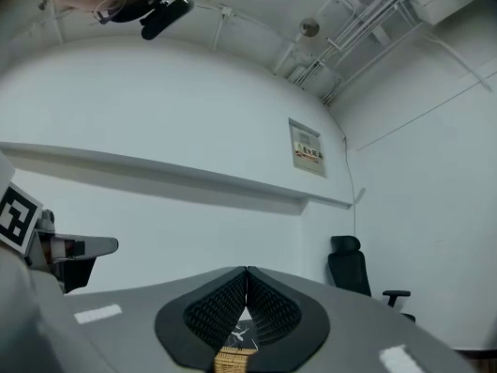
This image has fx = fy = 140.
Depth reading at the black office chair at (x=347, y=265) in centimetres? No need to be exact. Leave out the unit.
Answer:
93
